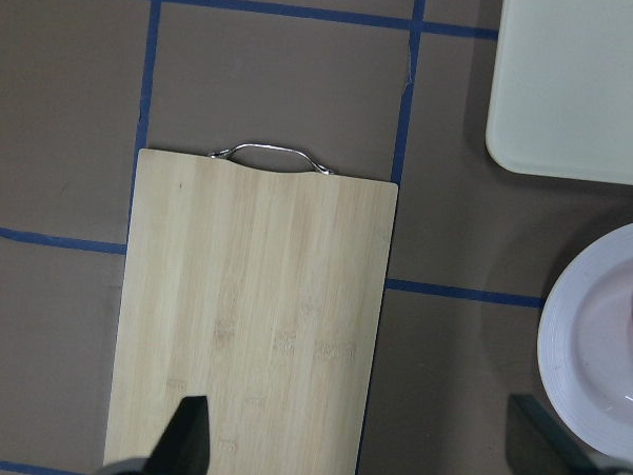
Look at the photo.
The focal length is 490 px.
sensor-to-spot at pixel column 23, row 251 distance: 0.479 m
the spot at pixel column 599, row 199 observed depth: 0.451 m
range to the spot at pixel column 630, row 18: 0.433 m
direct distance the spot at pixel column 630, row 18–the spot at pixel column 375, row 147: 0.253 m
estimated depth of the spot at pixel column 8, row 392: 0.491 m
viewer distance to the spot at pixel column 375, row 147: 0.456 m
